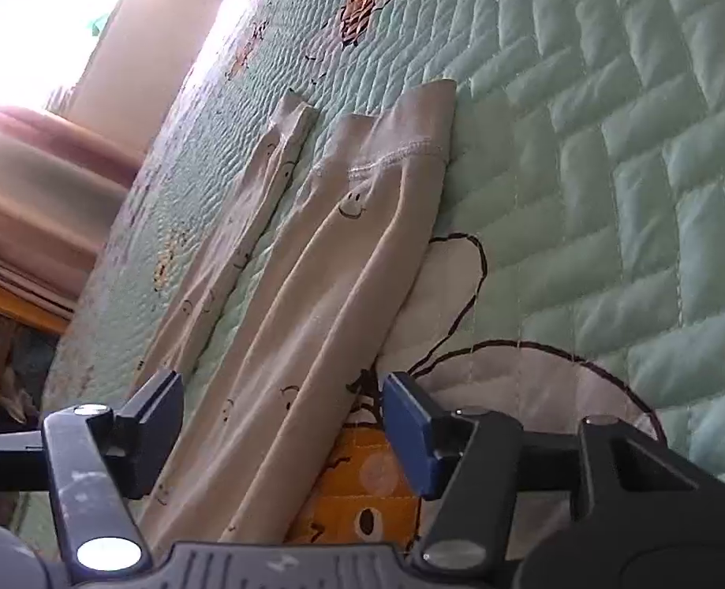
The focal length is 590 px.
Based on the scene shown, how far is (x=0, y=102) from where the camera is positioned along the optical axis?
203.8cm

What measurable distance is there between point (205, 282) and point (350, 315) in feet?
0.810

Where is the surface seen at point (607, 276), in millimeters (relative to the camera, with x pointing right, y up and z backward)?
(55, 3, -125)

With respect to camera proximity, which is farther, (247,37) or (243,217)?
(247,37)

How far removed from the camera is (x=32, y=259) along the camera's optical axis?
7.374 feet

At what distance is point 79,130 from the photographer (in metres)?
2.175

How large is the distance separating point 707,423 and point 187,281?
41.7cm

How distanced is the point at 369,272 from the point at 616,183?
0.273ft

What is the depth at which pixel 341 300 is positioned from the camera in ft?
0.666

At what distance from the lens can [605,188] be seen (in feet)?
0.431

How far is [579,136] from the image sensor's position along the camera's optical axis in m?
0.143

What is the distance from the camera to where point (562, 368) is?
0.419 feet

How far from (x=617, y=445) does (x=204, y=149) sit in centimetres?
65.5

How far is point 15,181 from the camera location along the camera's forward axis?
2.137m

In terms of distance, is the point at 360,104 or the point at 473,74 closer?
the point at 473,74

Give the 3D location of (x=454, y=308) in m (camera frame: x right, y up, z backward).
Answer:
(0.026, -0.004, -0.164)

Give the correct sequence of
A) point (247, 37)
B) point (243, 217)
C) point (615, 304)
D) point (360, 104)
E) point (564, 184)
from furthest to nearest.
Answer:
point (247, 37), point (243, 217), point (360, 104), point (564, 184), point (615, 304)

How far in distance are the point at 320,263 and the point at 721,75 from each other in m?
0.157

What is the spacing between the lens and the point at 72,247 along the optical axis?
2245 mm

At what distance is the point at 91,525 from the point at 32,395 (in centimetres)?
260.6

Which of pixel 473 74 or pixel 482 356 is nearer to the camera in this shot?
pixel 482 356

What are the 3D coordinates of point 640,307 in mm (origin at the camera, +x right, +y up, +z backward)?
(59, -4, -115)

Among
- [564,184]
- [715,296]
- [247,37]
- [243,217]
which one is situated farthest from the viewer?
[247,37]
